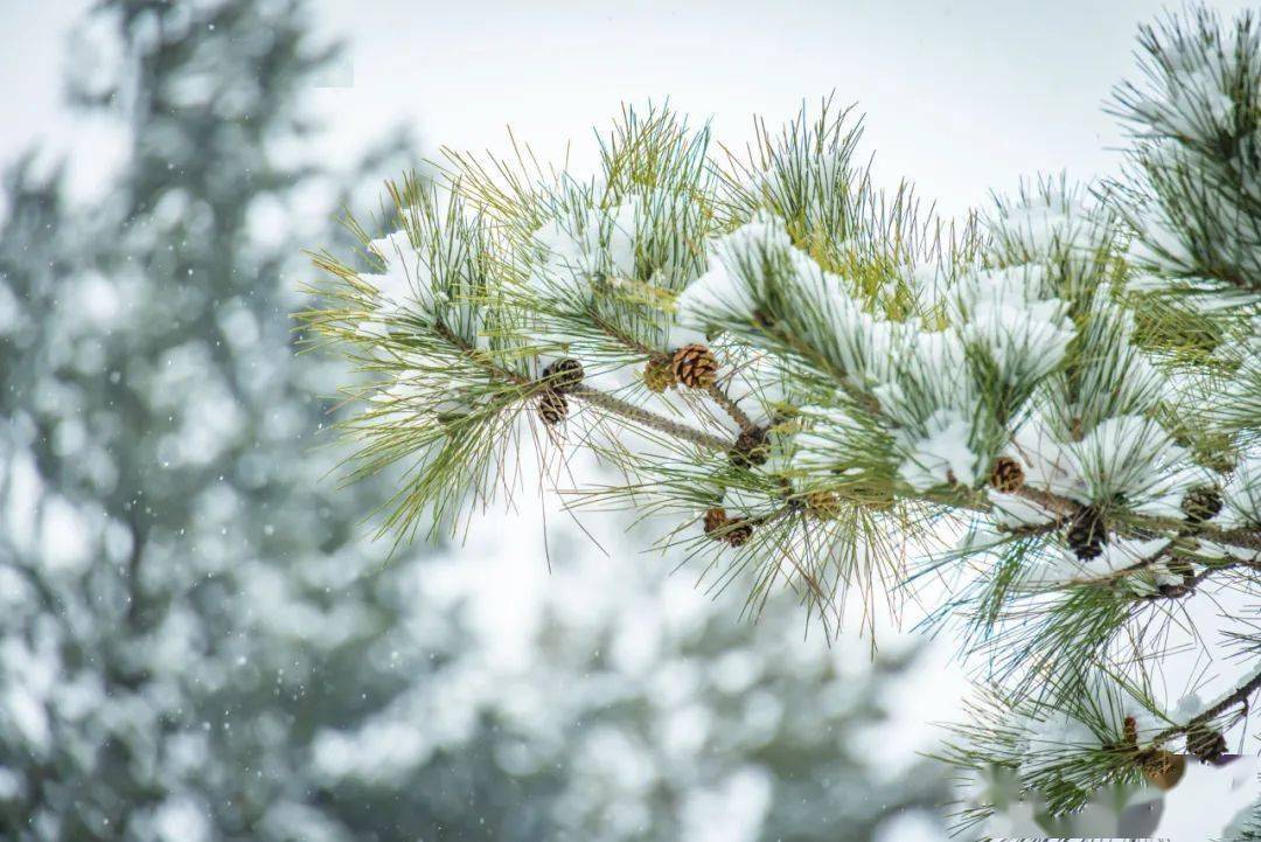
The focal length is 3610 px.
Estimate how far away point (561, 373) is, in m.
3.201
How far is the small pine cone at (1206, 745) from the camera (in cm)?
334.3
